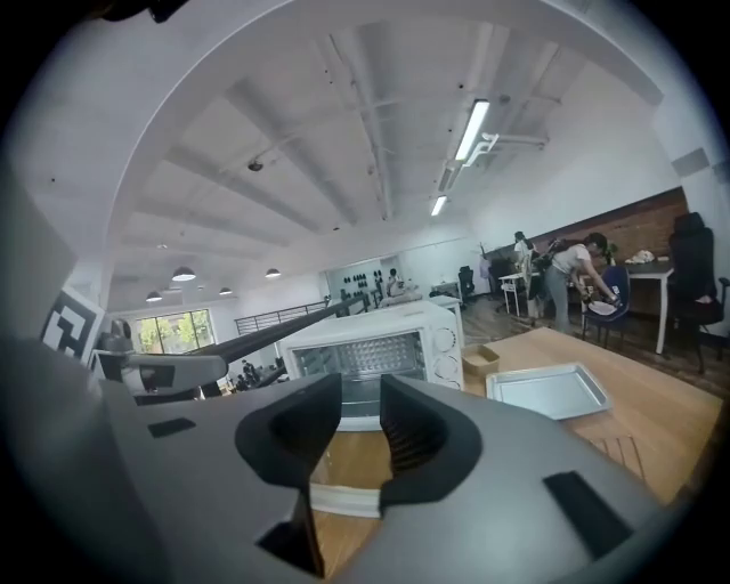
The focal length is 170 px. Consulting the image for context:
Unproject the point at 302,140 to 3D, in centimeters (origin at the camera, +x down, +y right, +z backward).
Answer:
(-244.3, -97.4, -221.8)

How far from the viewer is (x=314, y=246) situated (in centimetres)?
616.8

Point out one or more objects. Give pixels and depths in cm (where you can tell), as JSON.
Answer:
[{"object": "tray", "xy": [549, 390]}, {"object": "oven", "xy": [375, 349], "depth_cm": 61.2}]

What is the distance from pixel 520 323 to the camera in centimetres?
228.4

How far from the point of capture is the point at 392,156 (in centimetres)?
285.0

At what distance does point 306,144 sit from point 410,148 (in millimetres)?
1871

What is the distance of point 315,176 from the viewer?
10.395ft

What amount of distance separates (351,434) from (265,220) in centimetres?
544.7

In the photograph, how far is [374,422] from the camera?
362 millimetres

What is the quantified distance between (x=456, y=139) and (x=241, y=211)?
4988 mm

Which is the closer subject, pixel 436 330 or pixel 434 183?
pixel 436 330

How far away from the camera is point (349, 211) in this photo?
5143 millimetres

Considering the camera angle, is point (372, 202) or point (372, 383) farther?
point (372, 202)

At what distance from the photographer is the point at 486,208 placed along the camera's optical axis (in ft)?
12.470

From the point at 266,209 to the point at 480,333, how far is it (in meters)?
5.405

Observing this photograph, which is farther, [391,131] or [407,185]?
[407,185]

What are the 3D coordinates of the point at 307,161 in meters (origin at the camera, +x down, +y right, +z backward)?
(-2.434, -1.040, -2.740)

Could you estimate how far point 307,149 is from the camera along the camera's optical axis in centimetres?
244.8
